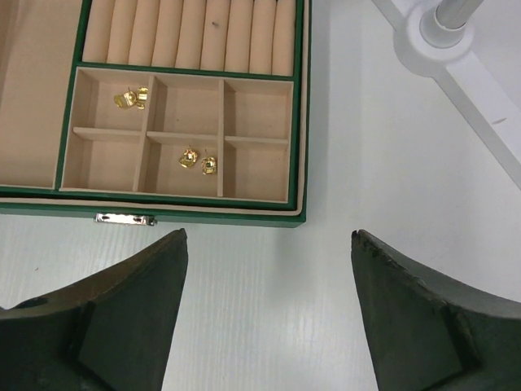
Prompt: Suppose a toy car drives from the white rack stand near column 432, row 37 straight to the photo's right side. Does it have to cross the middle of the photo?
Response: no

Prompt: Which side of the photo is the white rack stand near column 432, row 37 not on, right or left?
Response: left

